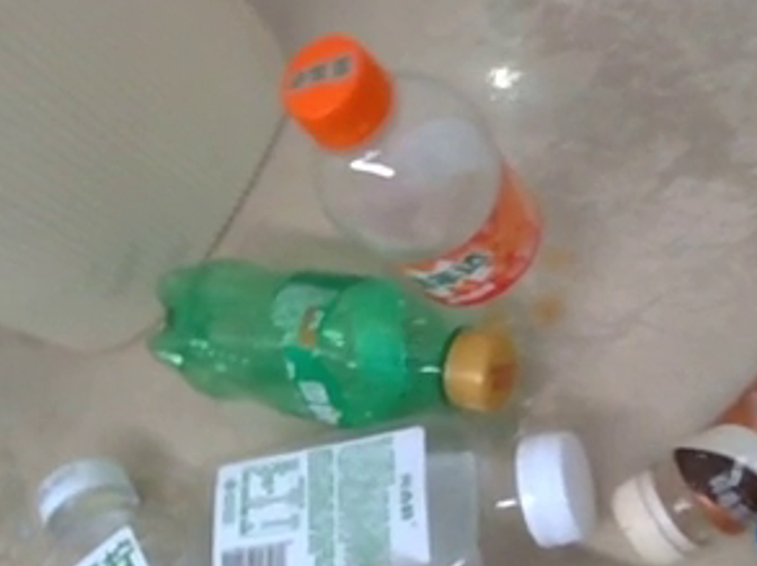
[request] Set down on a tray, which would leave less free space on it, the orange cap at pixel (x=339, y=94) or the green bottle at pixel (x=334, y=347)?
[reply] the green bottle
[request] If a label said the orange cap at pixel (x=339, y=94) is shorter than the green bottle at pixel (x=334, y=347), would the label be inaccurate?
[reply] no
